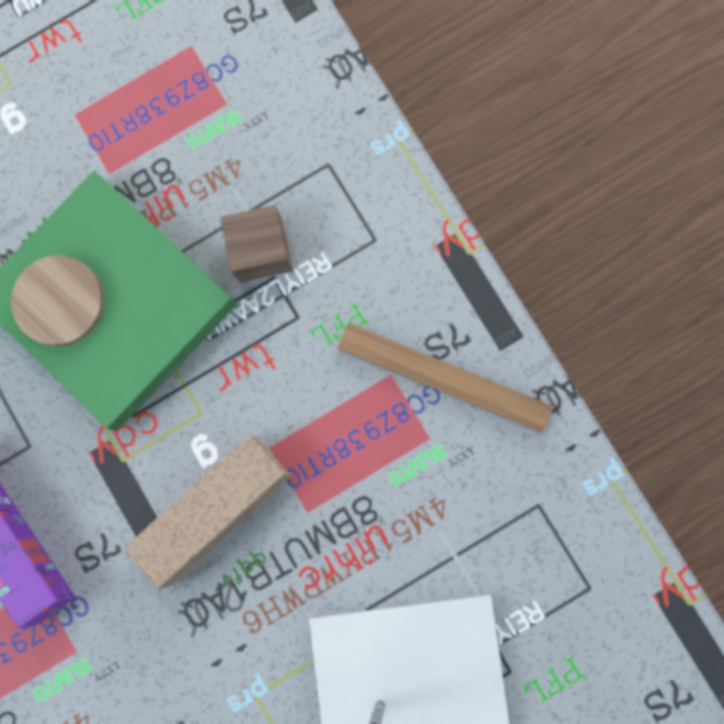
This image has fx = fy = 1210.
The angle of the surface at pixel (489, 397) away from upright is 90°.
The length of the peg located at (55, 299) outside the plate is 7 millimeters.
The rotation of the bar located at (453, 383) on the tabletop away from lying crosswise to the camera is 23°.
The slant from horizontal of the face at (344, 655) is 0°.
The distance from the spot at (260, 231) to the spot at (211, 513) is 136 millimeters.
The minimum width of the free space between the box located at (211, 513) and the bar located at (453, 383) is 59 millimeters.
